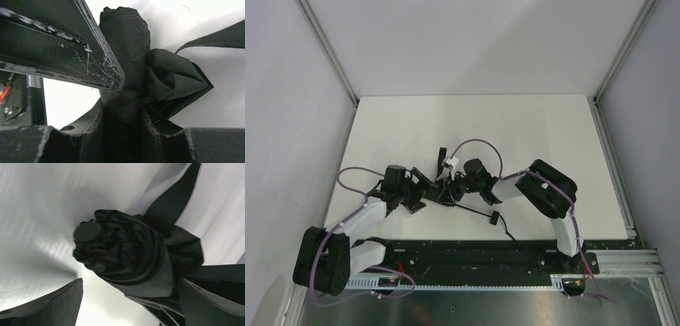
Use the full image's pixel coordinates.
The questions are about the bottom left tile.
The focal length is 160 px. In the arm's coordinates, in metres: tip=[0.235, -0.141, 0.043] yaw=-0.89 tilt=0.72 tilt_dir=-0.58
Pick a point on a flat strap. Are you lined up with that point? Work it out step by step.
Flat strap: pixel (180, 195)
Spot straight below the gripper: (130, 279)
Gap right in the image ≈ 0.078 m
Gap up in the image ≈ 0.058 m
Image right, in the arm's axes = (cos(yaw), sin(yaw)) = (cos(-0.89), sin(-0.89)) = (0.629, -0.777)
Image up, in the arm's axes = (-sin(yaw), cos(yaw)) = (0.777, 0.629)
Move = gap right × image right + gap up × image up = 0.078 × (0.629, -0.777) + 0.058 × (0.777, 0.629) = (0.094, -0.024) m
New position = tip + move = (0.235, -0.141) + (0.094, -0.024) = (0.329, -0.165) m
Distance to move = √(0.094² + (-0.024)²) = 0.097 m
Lined up (within 0.02 m)? 0.097 ≥ 0.02, so no
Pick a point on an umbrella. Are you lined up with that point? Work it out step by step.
Umbrella: pixel (127, 259)
Spot straight below the gripper: (130, 279)
Gap right in the image ≈ -0.013 m
Gap up in the image ≈ 0.041 m
Image right, in the arm's axes = (cos(yaw), sin(yaw)) = (cos(-0.89), sin(-0.89)) = (0.629, -0.777)
Image up, in the arm's axes = (-sin(yaw), cos(yaw)) = (0.777, 0.629)
Move = gap right × image right + gap up × image up = -0.013 × (0.629, -0.777) + 0.041 × (0.777, 0.629) = (0.024, 0.036) m
New position = tip + move = (0.235, -0.141) + (0.024, 0.036) = (0.259, -0.105) m
Distance to move = √(0.024² + 0.036²) = 0.043 m
Lined up (within 0.02 m)? 0.043 ≥ 0.02, so no
